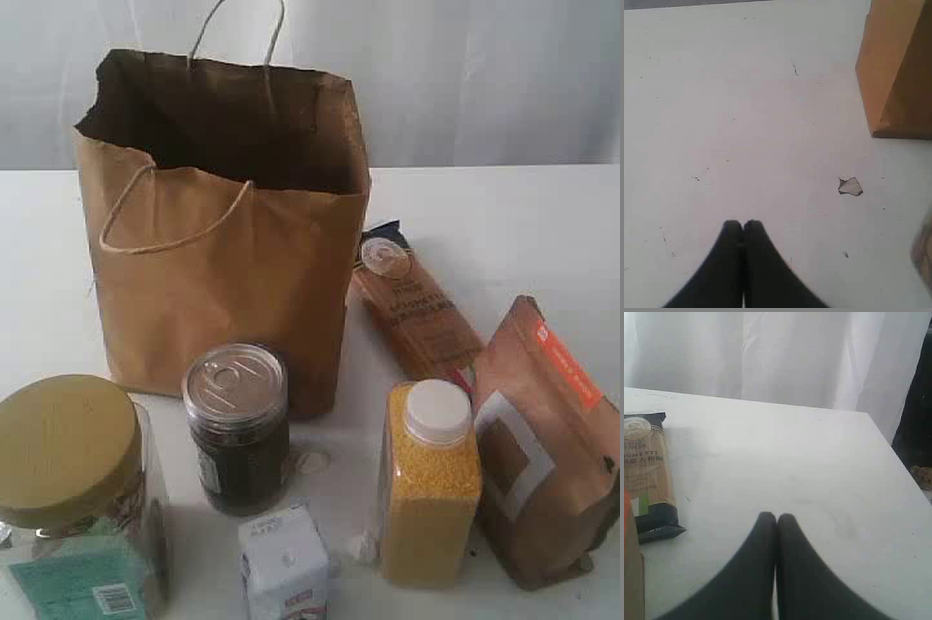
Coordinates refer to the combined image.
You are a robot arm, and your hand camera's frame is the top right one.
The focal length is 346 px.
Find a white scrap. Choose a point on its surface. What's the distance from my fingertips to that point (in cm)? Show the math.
Where the fingertips would meet: at (742, 245), depth ≈ 12.0 cm
White scrap: at (850, 186), depth ≈ 30.6 cm
Forward = object depth − fingertip depth = 30.6 − 12.0 = 18.6 cm
Right of the fingertips ≈ 9.7 cm
Down from the fingertips ≈ -0.3 cm
Straight-line distance = √(forward² + right² + down²) = √(18.6² + 9.7² + (-0.3)²) = 21.0 cm
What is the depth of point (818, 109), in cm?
39.5
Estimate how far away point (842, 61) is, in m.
0.474
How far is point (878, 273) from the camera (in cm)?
24.5
